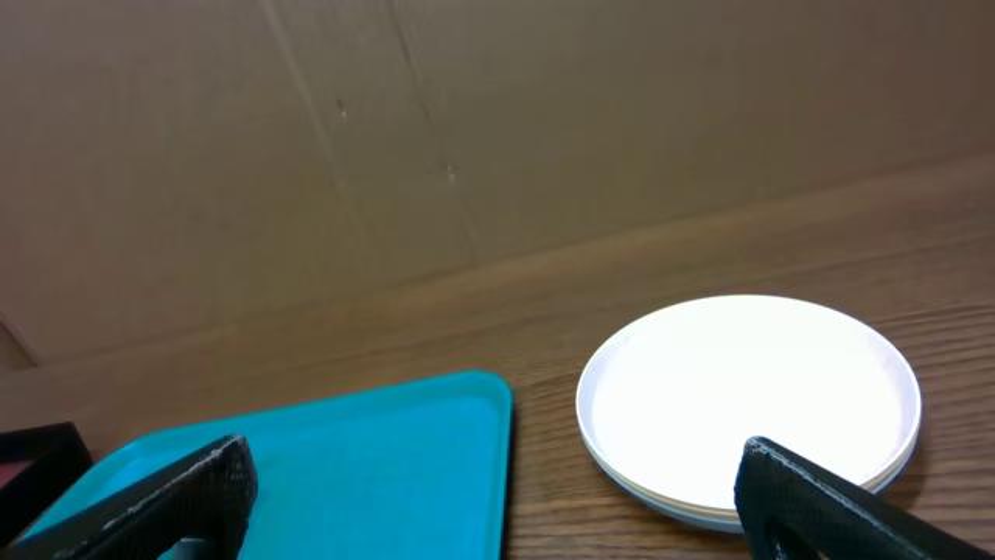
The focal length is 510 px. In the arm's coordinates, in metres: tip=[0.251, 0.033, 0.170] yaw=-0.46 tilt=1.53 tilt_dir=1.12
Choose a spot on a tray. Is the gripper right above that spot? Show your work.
Tray: pixel (381, 461)
Going straight down, the gripper lands: below the image
Offset right in the image ≈ -0.146 m
Offset up in the image ≈ 0.205 m
Image right, in the arm's axes = (cos(yaw), sin(yaw)) = (cos(-0.46), sin(-0.46)) = (0.896, -0.444)
Image up, in the arm's axes = (-sin(yaw), cos(yaw)) = (0.444, 0.896)
Move = offset right · image right + offset up · image up = -0.146 · (0.896, -0.444) + 0.205 · (0.444, 0.896) = (-0.040, 0.249) m
Goal = tip + move = (0.251, 0.033) + (-0.040, 0.249) = (0.211, 0.282) m
Length of the move = √((-0.040)² + 0.249²) = 0.252 m
Lined up (within 0.02 m)? 0.252 ≥ 0.02, so no
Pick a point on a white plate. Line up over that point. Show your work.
White plate: pixel (731, 367)
Going straight down, the gripper lands: below the image
Offset right in the image ≈ 0.114 m
Offset up in the image ≈ 0.212 m
Image right, in the arm's axes = (cos(yaw), sin(yaw)) = (cos(-0.46), sin(-0.46)) = (0.896, -0.444)
Image up, in the arm's axes = (-sin(yaw), cos(yaw)) = (0.444, 0.896)
Move = offset right · image right + offset up · image up = 0.114 · (0.896, -0.444) + 0.212 · (0.444, 0.896) = (0.196, 0.139) m
Goal = tip + move = (0.251, 0.033) + (0.196, 0.139) = (0.447, 0.172) m
Length of the move = √(0.196² + 0.139²) = 0.240 m
Lined up before the move (within 0.02 m)? 0.240 ≥ 0.02, so no
